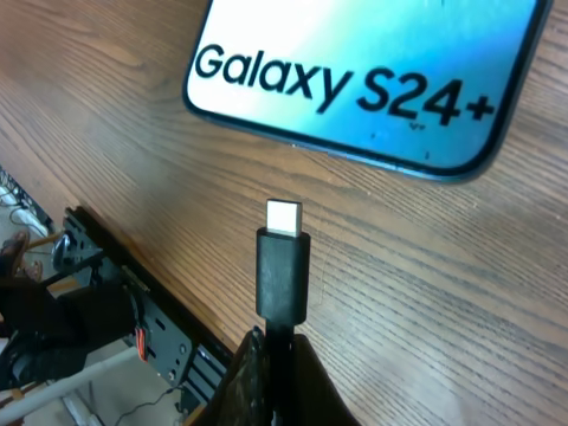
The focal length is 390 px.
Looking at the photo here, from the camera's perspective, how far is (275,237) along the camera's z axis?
0.284 ft

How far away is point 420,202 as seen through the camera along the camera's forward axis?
10.02 inches

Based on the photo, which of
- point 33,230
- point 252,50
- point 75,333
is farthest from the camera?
point 33,230

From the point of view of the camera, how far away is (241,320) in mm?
362

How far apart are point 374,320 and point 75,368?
258 millimetres

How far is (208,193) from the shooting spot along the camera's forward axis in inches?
14.20

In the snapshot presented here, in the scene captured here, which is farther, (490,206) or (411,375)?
(411,375)

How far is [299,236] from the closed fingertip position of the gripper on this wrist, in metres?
0.031

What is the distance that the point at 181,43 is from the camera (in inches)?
13.82

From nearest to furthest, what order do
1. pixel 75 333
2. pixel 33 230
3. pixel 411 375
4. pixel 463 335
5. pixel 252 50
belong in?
1. pixel 252 50
2. pixel 463 335
3. pixel 411 375
4. pixel 75 333
5. pixel 33 230

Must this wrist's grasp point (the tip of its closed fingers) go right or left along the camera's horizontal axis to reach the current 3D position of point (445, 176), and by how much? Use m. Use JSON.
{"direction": "right", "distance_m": 0.029}

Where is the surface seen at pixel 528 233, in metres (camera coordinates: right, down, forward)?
(0.144, 0.012, 0.223)

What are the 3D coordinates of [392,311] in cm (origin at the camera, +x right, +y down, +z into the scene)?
(7.8, 7.1, 27.7)

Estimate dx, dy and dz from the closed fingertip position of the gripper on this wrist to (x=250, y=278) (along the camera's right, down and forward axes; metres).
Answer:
(-0.031, 0.025, 0.254)

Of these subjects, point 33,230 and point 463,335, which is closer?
point 463,335

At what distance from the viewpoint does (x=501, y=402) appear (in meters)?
0.246

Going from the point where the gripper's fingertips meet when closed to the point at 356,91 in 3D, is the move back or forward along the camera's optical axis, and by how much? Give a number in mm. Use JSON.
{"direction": "back", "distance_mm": 18}

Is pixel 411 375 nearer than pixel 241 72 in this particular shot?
No

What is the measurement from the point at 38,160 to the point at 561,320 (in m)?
0.610

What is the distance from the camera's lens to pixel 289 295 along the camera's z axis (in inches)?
3.41

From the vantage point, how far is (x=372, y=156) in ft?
0.244

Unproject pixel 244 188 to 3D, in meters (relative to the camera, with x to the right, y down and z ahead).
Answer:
(-0.034, -0.021, 0.336)

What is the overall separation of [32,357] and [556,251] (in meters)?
0.363

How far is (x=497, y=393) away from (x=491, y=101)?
0.247 metres

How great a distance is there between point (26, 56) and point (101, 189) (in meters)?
0.229

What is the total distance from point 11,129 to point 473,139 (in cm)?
67.7

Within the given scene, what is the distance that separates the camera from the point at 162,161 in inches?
15.37
